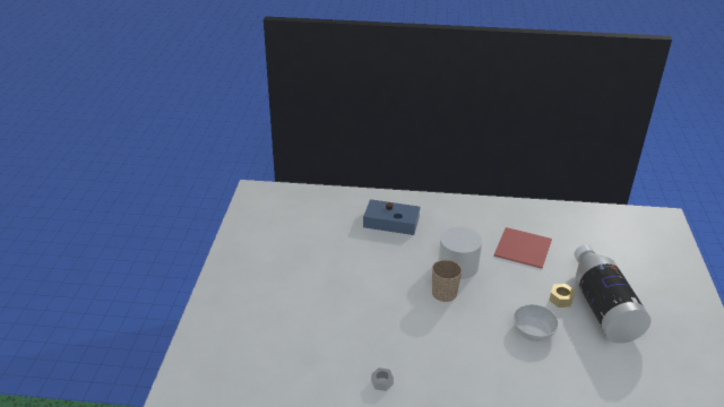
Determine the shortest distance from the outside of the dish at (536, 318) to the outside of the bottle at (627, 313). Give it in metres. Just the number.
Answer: 0.053
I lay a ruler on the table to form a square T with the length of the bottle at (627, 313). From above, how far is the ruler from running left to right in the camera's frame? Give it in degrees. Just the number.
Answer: 8
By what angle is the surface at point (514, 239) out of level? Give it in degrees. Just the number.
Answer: 0
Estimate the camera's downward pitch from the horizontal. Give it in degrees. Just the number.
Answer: 36
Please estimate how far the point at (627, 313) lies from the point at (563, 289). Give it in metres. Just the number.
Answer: 0.121
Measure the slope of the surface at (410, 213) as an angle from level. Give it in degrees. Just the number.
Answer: 1
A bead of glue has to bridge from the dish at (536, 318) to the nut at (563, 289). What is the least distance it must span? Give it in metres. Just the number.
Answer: 0.032
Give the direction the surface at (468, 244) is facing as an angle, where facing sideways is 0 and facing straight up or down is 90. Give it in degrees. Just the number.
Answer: 89
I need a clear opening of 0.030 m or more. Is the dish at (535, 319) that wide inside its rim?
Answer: Yes
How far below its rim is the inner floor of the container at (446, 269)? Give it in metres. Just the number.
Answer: 0.044
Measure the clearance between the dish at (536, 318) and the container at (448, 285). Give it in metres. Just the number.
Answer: 0.090
